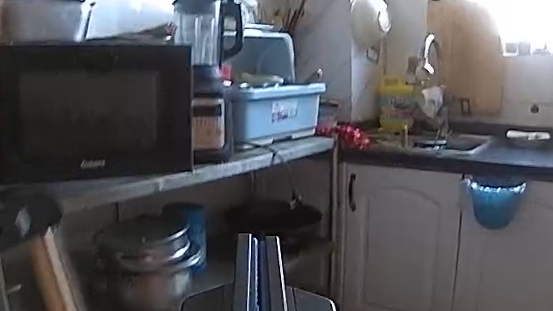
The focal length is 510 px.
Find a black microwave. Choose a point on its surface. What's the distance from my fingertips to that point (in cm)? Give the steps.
Where the fingertips would meet: pixel (260, 267), depth ~ 12.9 cm
Black microwave: pixel (31, 113), depth ~ 85.5 cm
Forward = object depth - fingertip depth = 85.5 - 12.9 = 72.6 cm
Right of the fingertips ~ -40.2 cm
Down from the fingertips ~ -5.8 cm
Distance = sqrt(forward**2 + right**2 + down**2) = sqrt(72.6**2 + (-40.2)**2 + (-5.8)**2) = 83.2 cm
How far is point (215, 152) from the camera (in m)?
1.27
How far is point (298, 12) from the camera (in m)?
1.98
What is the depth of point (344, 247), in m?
1.74
